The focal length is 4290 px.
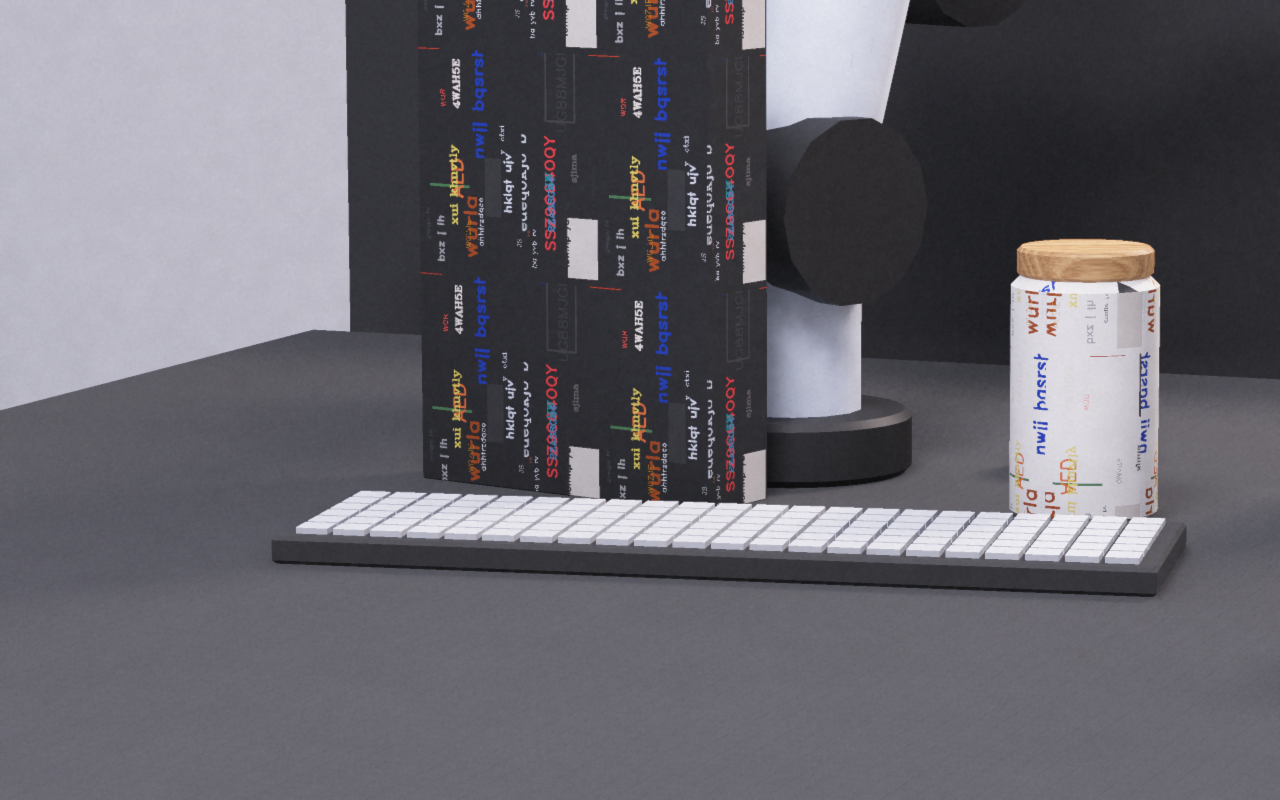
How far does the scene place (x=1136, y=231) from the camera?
2837mm

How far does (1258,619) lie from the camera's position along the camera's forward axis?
6.425ft

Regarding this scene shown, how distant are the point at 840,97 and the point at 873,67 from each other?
0.088 feet

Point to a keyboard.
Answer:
(740,543)

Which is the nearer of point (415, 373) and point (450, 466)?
point (450, 466)

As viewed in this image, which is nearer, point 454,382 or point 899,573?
point 899,573

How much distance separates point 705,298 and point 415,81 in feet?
2.760

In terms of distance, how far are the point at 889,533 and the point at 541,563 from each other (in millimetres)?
170

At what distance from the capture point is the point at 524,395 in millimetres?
2313

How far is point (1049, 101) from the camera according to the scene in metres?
2.849

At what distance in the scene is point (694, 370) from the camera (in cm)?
224.1

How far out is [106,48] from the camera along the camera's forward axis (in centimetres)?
599.6

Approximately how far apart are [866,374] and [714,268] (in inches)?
21.36

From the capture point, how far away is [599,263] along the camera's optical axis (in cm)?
227.1

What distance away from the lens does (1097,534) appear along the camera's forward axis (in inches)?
81.96

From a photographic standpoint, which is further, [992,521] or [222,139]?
[222,139]

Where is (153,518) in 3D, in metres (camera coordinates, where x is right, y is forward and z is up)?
(-0.254, 2.240, -0.062)

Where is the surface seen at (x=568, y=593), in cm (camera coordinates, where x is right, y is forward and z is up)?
(-3.4, 202.9, -9.1)
